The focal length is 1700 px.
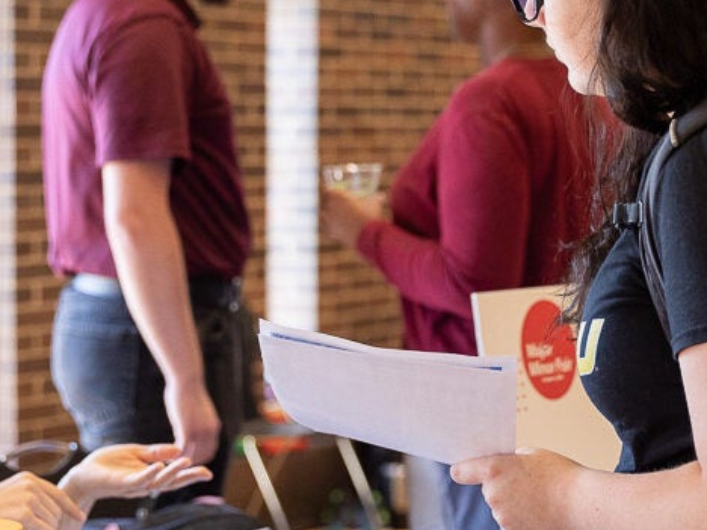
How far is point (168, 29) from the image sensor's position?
3.31 metres

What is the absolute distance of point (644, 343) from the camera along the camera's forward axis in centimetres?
136

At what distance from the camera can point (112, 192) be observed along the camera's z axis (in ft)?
10.6

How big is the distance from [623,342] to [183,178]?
211 centimetres

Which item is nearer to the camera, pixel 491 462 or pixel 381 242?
pixel 491 462

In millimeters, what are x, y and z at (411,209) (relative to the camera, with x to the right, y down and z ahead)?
(114, -110, 3344)

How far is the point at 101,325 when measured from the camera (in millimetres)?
3377

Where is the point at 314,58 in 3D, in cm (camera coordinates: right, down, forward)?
(-14, -74, 606)

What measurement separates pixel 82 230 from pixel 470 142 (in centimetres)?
84

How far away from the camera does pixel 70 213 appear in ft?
11.3

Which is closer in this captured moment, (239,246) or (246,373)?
(239,246)

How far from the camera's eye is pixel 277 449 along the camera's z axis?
18.6 ft

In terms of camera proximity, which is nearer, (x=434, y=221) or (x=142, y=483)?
(x=142, y=483)

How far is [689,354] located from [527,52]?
193 cm

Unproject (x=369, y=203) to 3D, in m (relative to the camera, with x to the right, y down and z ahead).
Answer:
(0.03, -0.12, 3.38)

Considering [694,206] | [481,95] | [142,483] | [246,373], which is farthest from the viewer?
[246,373]

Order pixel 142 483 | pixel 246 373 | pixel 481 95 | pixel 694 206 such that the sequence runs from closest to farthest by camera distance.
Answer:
pixel 694 206 → pixel 142 483 → pixel 481 95 → pixel 246 373

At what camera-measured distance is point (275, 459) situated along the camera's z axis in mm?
5892

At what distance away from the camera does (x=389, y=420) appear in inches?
57.9

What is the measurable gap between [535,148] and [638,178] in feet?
5.46

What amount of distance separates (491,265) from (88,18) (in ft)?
3.09

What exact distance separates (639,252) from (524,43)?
182 centimetres

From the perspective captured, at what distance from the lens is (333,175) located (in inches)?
132
